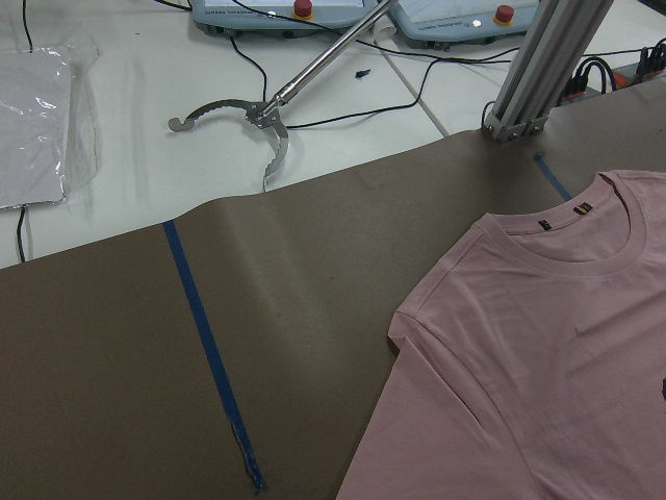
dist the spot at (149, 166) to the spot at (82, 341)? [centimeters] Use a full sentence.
The actual distance between the spot at (149, 166) and the spot at (82, 341) is close to 30.2 cm.
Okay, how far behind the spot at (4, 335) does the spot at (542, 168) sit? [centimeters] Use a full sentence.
Compared with the spot at (4, 335), the spot at (542, 168) is farther from the lens by 14.9 cm.
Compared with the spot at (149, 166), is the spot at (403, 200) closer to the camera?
yes
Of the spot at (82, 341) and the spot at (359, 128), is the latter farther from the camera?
yes
